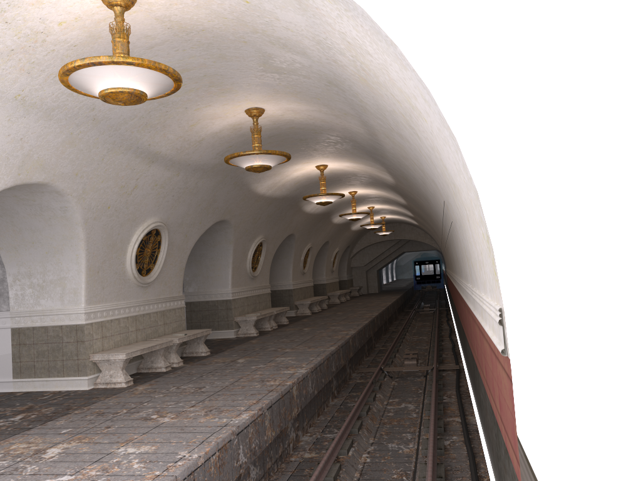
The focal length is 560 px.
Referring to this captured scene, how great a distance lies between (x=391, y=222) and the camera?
103ft

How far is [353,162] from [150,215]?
190 inches

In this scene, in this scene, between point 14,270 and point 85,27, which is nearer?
point 85,27

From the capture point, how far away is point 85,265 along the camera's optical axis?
8.34m

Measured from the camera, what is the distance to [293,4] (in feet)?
13.9

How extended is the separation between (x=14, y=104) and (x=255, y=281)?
1077cm

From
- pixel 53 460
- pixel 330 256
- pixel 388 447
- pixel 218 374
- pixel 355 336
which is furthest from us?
pixel 330 256

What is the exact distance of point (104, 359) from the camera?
829 cm

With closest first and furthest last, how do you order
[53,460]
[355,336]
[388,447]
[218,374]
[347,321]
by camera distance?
1. [53,460]
2. [388,447]
3. [218,374]
4. [355,336]
5. [347,321]

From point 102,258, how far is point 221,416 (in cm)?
390

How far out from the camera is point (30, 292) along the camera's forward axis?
8.54m

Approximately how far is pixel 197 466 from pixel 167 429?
113 cm

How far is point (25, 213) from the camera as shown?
7.91 meters

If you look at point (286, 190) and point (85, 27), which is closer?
point (85, 27)

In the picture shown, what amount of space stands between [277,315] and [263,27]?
12.7 metres

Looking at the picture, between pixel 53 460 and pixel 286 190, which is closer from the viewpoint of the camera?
pixel 53 460

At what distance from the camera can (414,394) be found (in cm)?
1140

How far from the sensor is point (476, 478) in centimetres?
629

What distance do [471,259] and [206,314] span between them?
1024 centimetres

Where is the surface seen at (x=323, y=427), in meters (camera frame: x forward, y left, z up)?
(9.04, -0.06, -3.04)

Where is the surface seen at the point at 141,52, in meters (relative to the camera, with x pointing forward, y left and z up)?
(5.94, 1.91, 2.01)

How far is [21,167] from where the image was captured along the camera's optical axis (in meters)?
6.47

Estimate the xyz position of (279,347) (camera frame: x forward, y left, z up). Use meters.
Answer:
(11.58, 0.86, -2.23)
